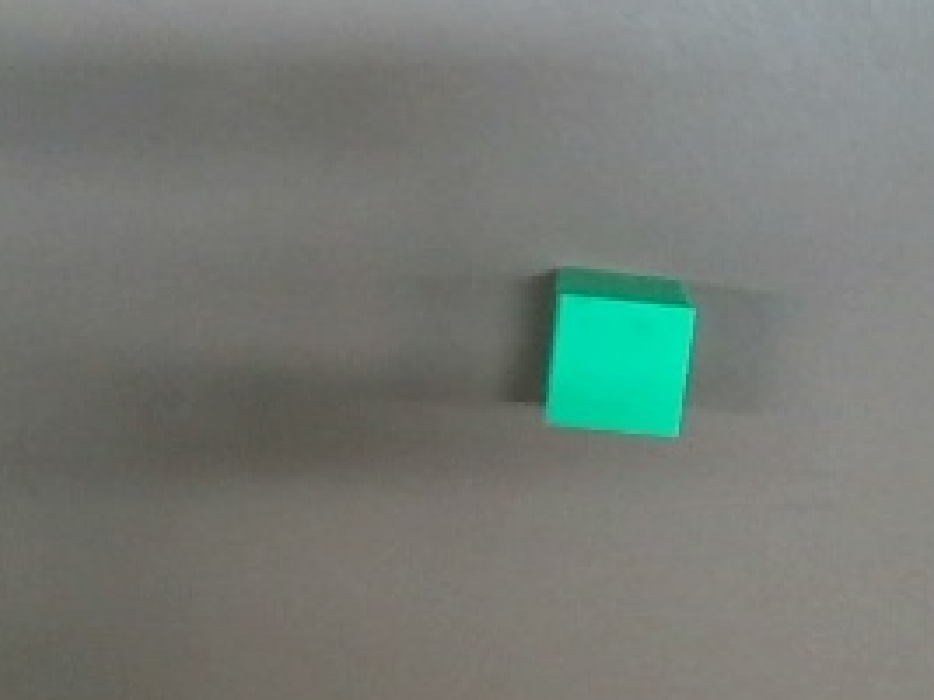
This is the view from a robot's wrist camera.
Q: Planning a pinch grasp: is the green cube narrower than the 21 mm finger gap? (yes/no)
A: no
